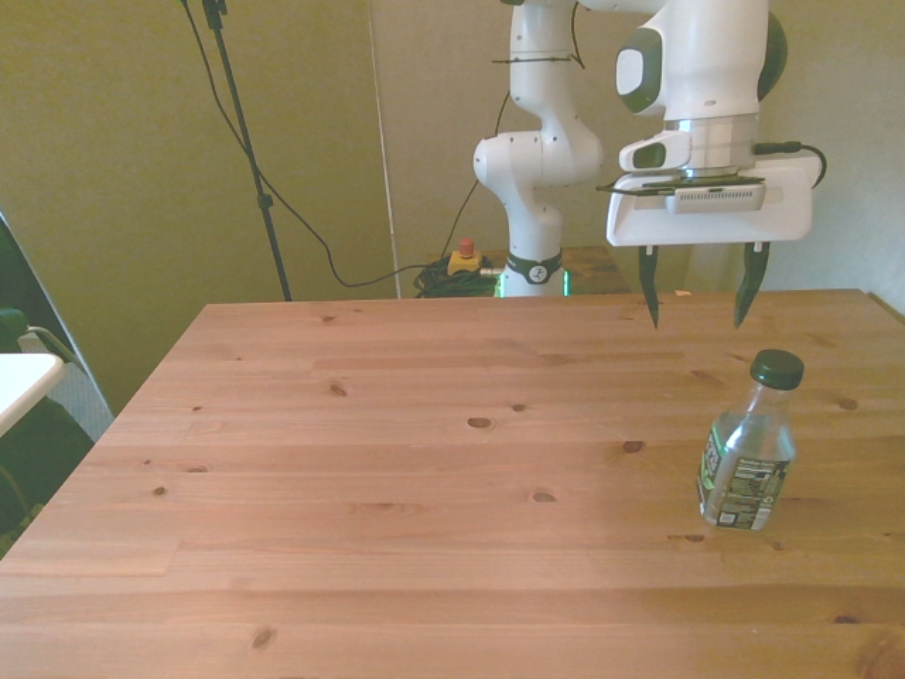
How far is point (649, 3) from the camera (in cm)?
70.7
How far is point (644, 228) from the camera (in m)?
0.593
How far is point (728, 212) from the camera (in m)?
0.566
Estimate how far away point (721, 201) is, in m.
0.567
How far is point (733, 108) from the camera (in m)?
0.512
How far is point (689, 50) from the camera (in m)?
0.510
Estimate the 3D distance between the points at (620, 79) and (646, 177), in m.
0.133
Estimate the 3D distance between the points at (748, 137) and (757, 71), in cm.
5.7
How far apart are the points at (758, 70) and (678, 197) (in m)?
0.128
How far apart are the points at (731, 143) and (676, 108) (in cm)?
6.3
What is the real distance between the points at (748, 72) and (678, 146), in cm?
8.2
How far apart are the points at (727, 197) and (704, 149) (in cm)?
6.4
